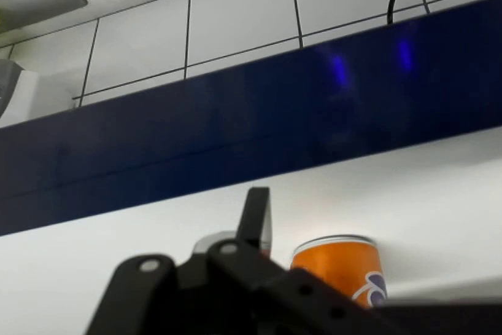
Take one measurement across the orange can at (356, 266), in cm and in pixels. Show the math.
Physical size ≈ 5.2 cm
Opposite edges: (308, 241), (385, 282)
Apparent size = √((385 − 308)² + (282 − 241)²) = 87 px
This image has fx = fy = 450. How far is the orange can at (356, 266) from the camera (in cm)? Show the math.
Depth = focal length × physical size / apparent size = 450 × 5.2 / 87 = 26.9 cm
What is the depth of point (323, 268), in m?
0.253
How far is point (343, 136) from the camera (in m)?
0.198
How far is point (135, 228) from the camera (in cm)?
22.6
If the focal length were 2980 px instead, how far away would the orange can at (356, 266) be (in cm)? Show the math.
Depth = focal length × physical size / apparent size = 2980 × 5.2 / 87 = 178.1 cm
